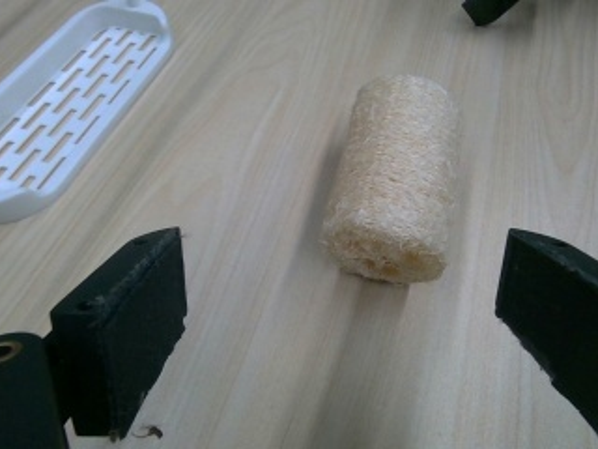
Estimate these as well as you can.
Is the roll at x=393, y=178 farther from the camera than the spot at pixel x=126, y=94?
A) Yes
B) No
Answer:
B) No
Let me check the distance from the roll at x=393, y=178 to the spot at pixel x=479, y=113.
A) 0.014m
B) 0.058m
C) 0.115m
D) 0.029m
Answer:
C) 0.115m
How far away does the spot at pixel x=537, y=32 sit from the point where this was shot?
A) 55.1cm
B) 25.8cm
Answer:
B) 25.8cm
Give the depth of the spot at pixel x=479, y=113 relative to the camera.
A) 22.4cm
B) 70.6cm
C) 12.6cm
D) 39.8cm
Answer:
A) 22.4cm
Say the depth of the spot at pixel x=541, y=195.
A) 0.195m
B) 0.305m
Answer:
A) 0.195m
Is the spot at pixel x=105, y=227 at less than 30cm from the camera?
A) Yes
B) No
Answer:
A) Yes
